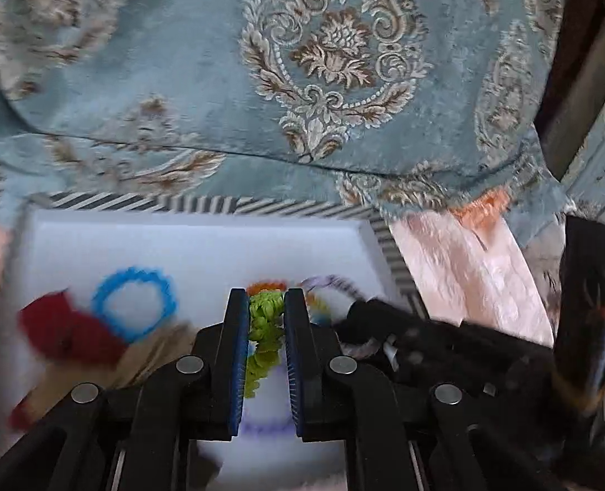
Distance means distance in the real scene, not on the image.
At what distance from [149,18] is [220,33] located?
71mm

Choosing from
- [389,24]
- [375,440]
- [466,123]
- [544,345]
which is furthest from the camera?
[466,123]

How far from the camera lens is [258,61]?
0.969ft

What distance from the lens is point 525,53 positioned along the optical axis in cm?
39.6

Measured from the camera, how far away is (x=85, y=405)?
0.198 ft

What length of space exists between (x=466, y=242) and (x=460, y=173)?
13.2 cm

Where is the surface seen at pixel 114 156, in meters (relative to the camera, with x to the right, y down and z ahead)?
(-0.176, -0.081, 0.276)

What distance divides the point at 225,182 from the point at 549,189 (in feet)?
1.748

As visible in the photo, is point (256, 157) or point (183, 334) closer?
point (183, 334)

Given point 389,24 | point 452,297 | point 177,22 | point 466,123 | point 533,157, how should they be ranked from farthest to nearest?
point 533,157
point 466,123
point 452,297
point 389,24
point 177,22

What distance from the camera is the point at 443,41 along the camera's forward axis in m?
0.312

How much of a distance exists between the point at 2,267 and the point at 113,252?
0.094m

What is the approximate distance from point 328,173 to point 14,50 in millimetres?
366

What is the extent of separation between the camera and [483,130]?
0.430 m

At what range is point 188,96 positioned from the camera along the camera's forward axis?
0.960 feet

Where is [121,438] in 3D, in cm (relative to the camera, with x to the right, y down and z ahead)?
(-4.2, 4.9, 6.5)

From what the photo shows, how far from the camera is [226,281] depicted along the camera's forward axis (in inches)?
10.63

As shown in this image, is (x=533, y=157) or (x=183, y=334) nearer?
(x=183, y=334)

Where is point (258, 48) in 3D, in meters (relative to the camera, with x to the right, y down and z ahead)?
(-0.040, -0.190, 0.289)

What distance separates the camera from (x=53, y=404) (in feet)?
0.441

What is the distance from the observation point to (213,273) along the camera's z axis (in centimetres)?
26.9

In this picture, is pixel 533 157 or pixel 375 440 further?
pixel 533 157

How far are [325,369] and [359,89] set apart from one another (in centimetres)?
33.3
